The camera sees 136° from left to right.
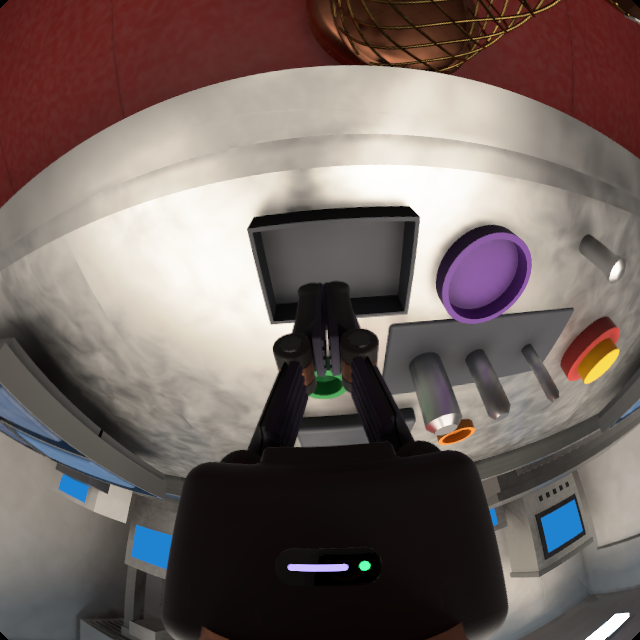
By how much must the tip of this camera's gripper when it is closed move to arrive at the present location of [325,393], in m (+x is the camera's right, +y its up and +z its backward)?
(0.004, -0.088, -0.171)

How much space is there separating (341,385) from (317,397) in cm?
3.3

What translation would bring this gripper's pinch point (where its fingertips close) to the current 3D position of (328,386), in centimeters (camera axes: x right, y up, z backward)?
(0.7, -8.1, -17.7)

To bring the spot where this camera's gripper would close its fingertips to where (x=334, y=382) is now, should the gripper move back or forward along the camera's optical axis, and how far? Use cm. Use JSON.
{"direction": "forward", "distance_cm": 17.7}

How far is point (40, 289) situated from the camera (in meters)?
0.257

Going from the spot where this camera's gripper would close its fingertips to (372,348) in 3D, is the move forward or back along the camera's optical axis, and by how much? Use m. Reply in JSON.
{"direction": "back", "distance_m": 0.040}

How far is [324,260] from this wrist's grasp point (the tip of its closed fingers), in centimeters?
8.8

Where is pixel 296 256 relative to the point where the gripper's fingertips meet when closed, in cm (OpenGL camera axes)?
(-2.1, 4.8, -7.2)

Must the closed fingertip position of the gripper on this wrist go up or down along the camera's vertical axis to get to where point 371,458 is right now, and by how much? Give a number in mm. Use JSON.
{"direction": "down", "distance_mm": 34}

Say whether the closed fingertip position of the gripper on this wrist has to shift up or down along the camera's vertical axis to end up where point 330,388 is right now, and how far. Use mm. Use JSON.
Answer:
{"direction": "down", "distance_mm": 83}

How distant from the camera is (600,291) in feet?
0.760

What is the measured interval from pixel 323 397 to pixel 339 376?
1.75 inches

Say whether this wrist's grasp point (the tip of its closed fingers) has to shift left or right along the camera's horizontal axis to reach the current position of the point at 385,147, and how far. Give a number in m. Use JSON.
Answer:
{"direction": "right", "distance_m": 0.033}

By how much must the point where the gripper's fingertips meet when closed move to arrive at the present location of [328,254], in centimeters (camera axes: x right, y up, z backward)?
(0.4, 5.0, -7.2)

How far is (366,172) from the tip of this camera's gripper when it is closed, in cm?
10.8

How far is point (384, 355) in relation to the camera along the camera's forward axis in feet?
0.955

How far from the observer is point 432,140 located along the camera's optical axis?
0.393 ft

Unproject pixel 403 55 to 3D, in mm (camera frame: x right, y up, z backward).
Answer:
(240, 760, -479)

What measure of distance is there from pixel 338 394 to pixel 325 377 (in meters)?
0.026

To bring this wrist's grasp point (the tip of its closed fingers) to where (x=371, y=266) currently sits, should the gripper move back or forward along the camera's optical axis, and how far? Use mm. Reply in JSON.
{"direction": "forward", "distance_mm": 80}
